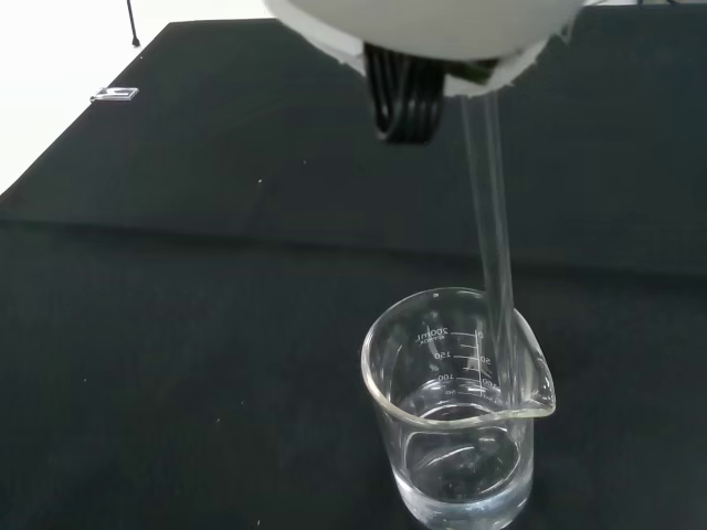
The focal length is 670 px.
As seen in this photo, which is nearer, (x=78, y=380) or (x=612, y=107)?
(x=78, y=380)

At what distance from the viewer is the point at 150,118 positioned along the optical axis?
620mm

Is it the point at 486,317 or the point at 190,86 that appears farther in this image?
the point at 190,86

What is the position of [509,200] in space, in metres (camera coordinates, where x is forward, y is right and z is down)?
(0.462, 0.105, -0.045)

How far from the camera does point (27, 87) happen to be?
7.714 ft

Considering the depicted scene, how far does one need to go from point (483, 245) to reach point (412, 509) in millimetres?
186

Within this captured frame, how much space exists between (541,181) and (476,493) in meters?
0.26

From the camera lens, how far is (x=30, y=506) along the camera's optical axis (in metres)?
0.35

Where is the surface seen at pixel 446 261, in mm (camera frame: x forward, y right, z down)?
(430, 58, -3)

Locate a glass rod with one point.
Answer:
(494, 254)

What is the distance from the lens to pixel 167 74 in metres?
0.68

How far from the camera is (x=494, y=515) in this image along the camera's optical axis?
29.0 cm

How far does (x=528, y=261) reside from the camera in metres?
0.42

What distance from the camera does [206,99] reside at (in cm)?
62.9

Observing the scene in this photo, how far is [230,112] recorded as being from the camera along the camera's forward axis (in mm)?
607

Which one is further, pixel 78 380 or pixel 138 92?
pixel 138 92

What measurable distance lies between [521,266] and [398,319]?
0.521 feet

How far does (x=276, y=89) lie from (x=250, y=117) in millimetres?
45

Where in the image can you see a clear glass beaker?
(458, 413)
